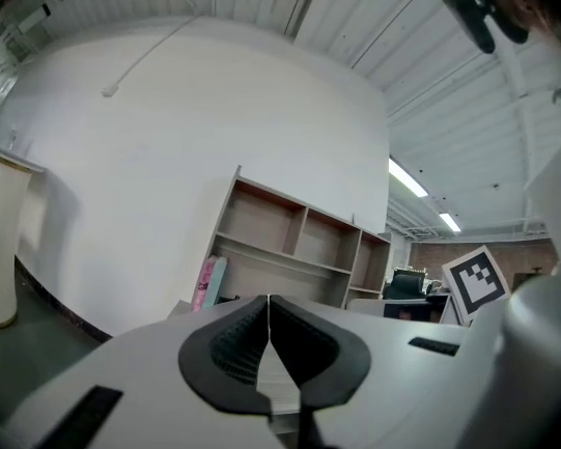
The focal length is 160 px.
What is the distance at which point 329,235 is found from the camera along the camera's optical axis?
806 millimetres

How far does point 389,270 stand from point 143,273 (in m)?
5.683

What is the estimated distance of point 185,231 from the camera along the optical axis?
0.593m

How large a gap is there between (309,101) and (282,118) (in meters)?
0.282

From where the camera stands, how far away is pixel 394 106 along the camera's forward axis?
1.365 metres

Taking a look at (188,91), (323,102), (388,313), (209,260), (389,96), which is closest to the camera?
(388,313)

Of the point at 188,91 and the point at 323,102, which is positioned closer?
the point at 188,91

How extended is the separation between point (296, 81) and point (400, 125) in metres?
1.657

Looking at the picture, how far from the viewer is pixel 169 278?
554mm

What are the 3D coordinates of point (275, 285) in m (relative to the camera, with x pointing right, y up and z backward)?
(-0.022, -0.283, -0.696)

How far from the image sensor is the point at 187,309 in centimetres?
50.7

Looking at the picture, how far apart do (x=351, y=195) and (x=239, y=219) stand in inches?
25.66

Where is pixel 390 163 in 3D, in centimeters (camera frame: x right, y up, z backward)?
(139.1, 75.8, -170.0)

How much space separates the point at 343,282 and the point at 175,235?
78.9 centimetres

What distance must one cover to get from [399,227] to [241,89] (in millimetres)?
5260

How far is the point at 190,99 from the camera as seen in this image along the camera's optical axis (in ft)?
2.047

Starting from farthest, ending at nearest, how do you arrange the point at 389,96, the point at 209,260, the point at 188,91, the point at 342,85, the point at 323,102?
the point at 389,96 > the point at 342,85 > the point at 323,102 > the point at 188,91 > the point at 209,260

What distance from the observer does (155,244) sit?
546 millimetres

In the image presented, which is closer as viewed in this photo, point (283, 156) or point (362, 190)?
point (283, 156)

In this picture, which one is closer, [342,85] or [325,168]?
[325,168]

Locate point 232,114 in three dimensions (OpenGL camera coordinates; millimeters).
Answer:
(-240, 577, -693)

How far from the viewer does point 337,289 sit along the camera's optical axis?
28.41 inches

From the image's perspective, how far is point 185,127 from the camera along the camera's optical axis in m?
0.614
